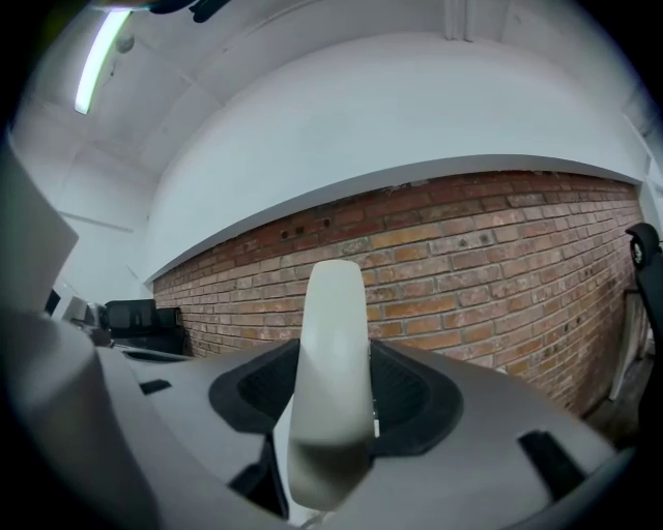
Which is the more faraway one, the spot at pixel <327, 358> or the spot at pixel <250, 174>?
spot at pixel <250, 174>
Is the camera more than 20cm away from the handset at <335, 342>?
No
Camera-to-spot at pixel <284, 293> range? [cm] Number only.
61.8
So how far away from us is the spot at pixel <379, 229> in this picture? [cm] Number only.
52.3
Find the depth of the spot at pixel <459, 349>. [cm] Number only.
38.8
